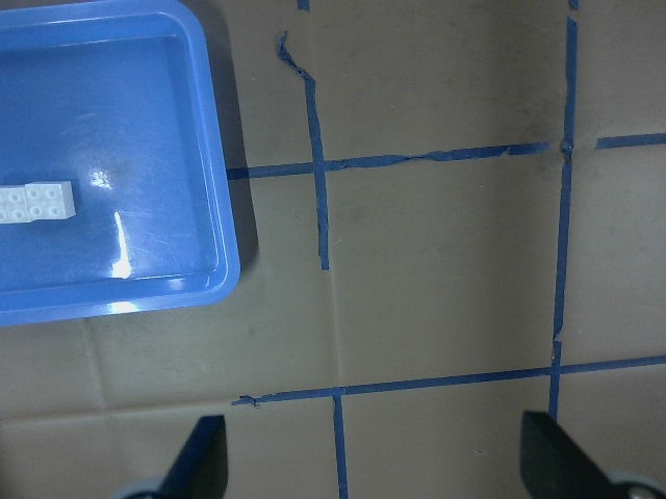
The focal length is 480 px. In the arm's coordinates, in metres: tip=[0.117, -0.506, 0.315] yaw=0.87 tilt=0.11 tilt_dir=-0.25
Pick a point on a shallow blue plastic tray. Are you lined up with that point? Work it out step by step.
Shallow blue plastic tray: at (107, 101)
Going straight down, the gripper lands at: (332, 241)
Offset right in the image ≈ -0.196 m
Offset up in the image ≈ 0.137 m
Image right, in the arm's axes = (cos(yaw), sin(yaw)) = (cos(0.87), sin(0.87)) = (0.645, 0.764)
Image up, in the arm's axes = (-sin(yaw), cos(yaw)) = (-0.764, 0.645)
Move = offset right × image right + offset up × image up = -0.196 × (0.645, 0.764) + 0.137 × (-0.764, 0.645) = (-0.231, -0.061) m
Target = tip + move = (0.117, -0.506) + (-0.231, -0.061) = (-0.114, -0.567) m
Distance to move = √((-0.231)² + (-0.061)²) = 0.239 m
Lined up (within 0.02 m)? 0.239 ≥ 0.02, so no
